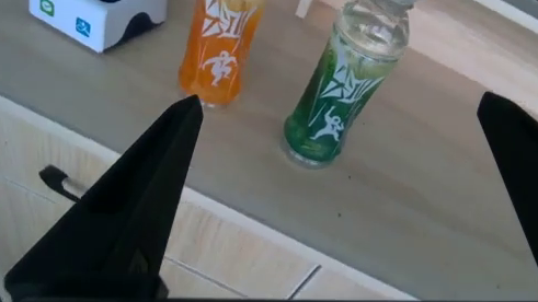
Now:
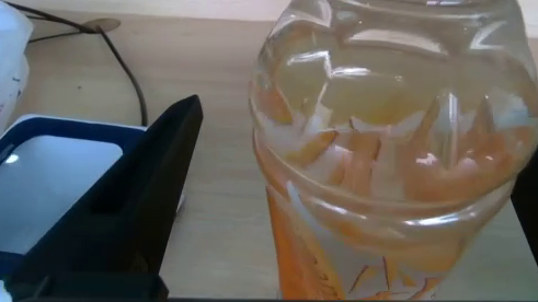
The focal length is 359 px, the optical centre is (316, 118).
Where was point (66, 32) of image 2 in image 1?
out of view
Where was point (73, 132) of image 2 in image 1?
out of view
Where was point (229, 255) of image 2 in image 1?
[174, 54]
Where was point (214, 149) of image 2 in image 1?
[190, 12]
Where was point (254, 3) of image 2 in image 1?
out of view
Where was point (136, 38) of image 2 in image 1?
out of view
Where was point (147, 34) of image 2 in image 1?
out of view
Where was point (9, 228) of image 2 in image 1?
out of view
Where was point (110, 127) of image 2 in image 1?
out of view
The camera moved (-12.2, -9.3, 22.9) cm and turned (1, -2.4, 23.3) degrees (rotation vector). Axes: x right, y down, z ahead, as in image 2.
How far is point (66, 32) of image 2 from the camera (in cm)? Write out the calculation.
Same point in image 1: out of view, so can't triangulate
Depth: about 46.5 cm
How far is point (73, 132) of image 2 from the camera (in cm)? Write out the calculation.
Same point in image 1: out of view, so can't triangulate
Depth: about 21.9 cm
